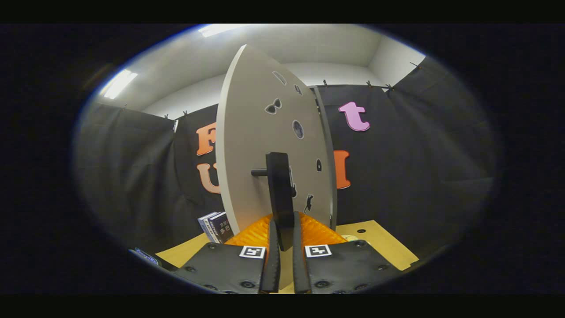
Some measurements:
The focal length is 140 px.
The z-distance from the camera to the yellow table at column 379, row 243 is 51 cm.
Comparing how far the small dark box at column 216, row 226 and the point at column 384, row 202 are from the camera, the farther is the point at column 384, row 202.
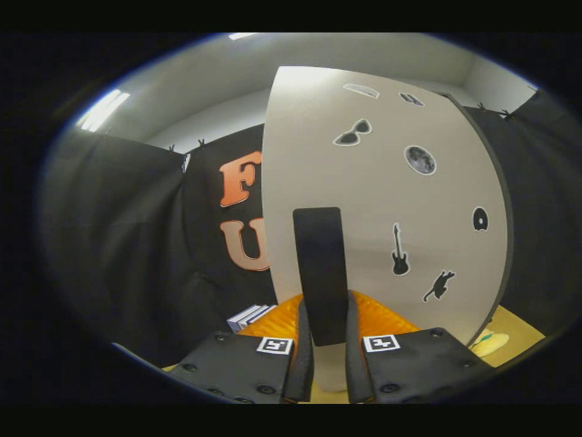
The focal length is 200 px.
The z-distance from the camera to the point at column 190, row 124 is 163 cm.
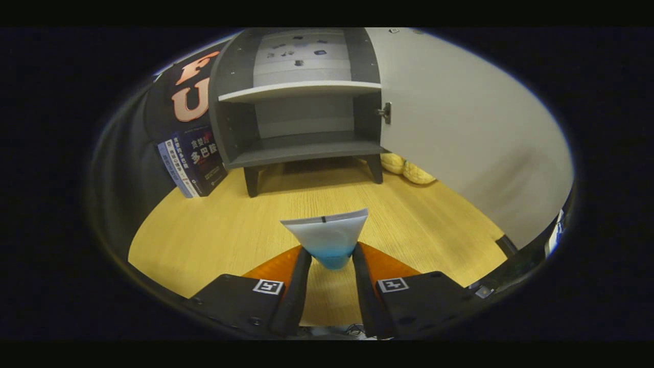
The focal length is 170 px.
The z-distance from the camera to the point at column 321, row 99 is 63 cm.
